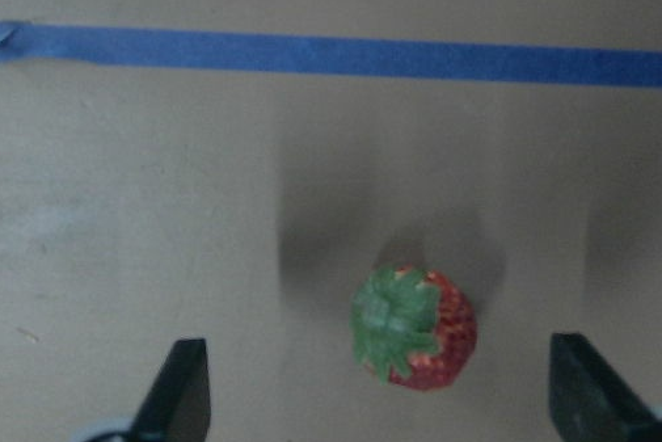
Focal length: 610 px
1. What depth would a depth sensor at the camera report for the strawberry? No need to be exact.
Roughly 0.15 m.
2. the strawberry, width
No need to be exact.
Roughly 0.03 m.
